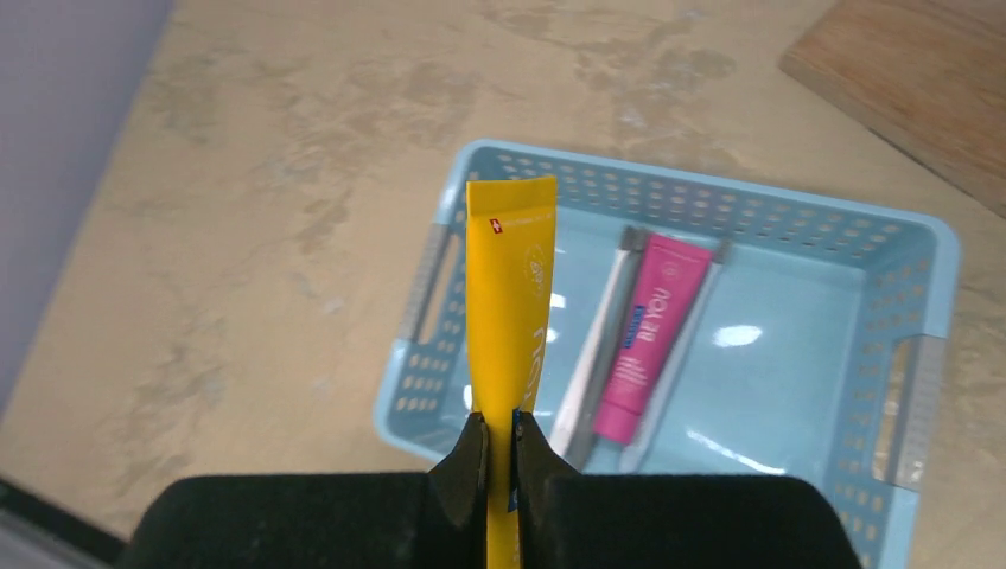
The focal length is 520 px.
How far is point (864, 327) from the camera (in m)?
0.332
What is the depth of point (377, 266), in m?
0.445
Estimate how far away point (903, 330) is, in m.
0.284
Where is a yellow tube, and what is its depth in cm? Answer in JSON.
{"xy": [511, 206], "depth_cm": 12.9}
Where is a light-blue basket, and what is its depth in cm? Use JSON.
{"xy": [833, 296], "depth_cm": 35.2}
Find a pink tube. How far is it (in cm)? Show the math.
Location: (675, 261)
Opposite edges: (611, 438), (683, 242)
Apparent size = √((683 − 611)² + (438 − 242)²) = 209 px
Actual size ≈ 14.8 cm
Distance from the camera = focal length × actual size / apparent size = 520 × 14.8 / 209 = 36.8 cm
